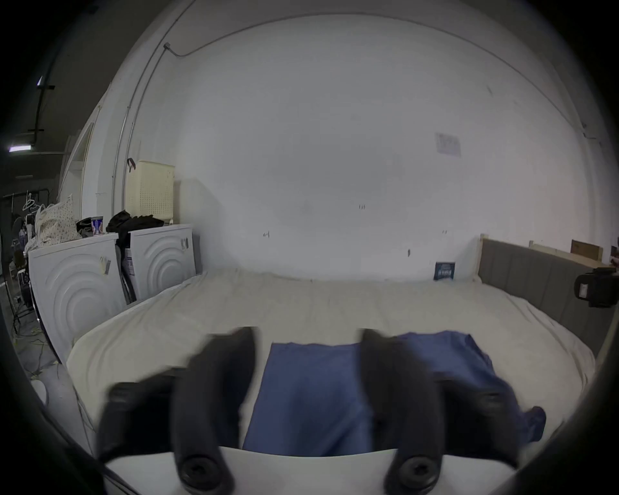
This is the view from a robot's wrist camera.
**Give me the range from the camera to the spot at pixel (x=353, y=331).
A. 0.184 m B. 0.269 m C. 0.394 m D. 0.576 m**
D

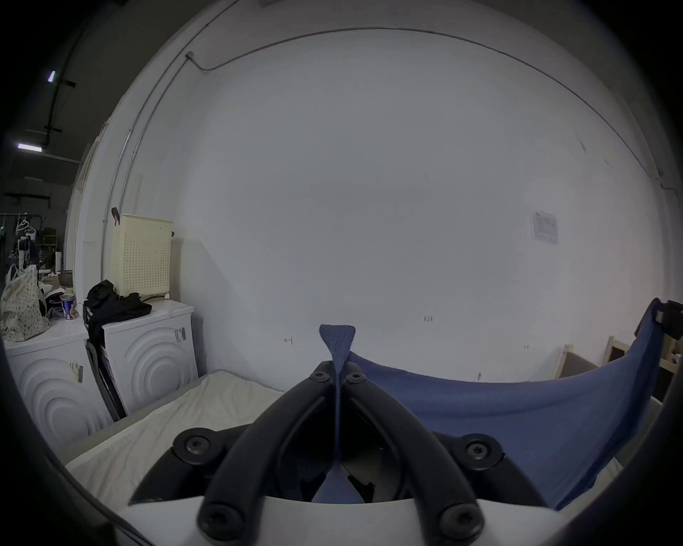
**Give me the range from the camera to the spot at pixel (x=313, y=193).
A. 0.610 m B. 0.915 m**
B

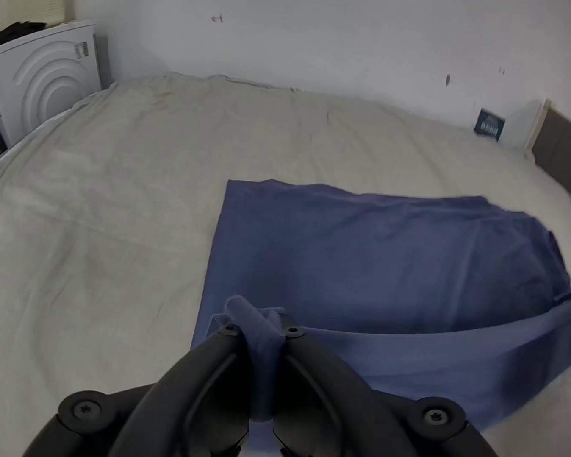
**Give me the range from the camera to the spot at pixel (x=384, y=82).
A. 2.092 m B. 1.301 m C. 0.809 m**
C

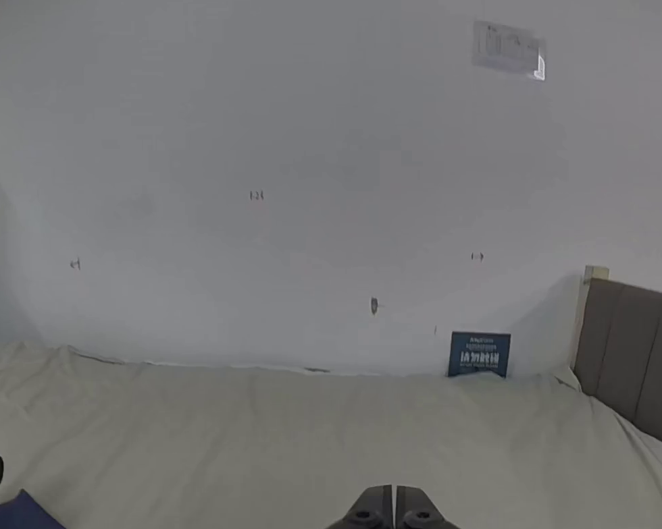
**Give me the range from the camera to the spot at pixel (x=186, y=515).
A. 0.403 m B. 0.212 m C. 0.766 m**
A

